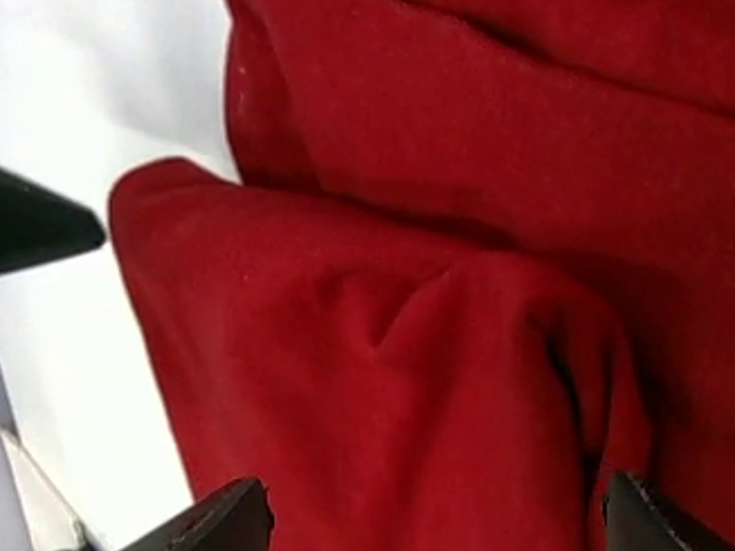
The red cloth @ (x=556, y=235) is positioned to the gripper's right.
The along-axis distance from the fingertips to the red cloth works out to 5.6 cm.
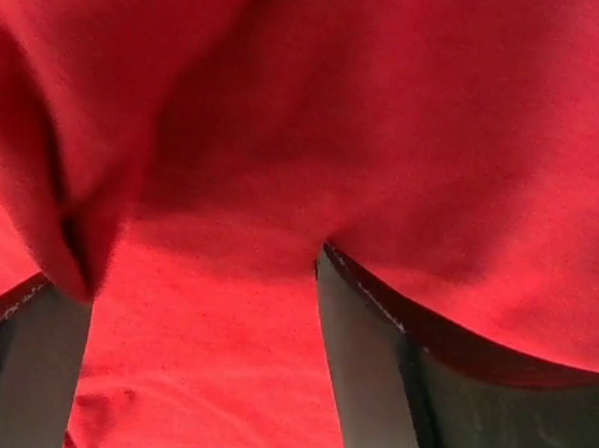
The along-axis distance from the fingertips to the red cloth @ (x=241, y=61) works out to 1.6 cm.
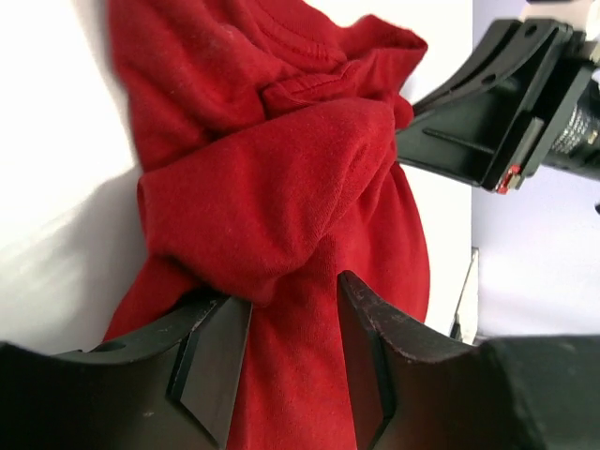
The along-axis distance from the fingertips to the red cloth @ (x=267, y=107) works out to 4.8 cm.
